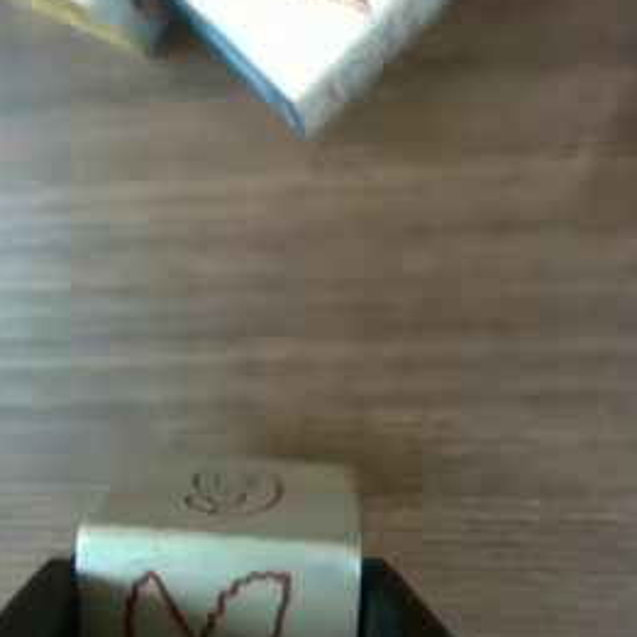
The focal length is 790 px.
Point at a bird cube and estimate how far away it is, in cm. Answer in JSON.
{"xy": [218, 547], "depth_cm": 8.3}
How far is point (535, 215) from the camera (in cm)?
12.0
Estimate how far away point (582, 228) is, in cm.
11.9
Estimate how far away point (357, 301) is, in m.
0.12
